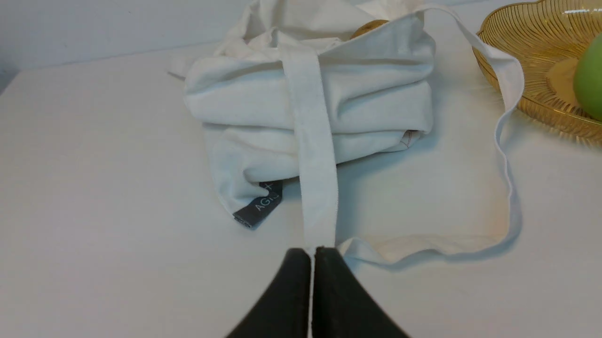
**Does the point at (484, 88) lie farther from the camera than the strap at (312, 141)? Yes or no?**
yes

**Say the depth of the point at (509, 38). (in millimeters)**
436

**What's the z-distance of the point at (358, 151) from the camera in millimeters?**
318

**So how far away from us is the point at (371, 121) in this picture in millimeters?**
308

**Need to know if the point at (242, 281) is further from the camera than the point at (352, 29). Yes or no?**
no

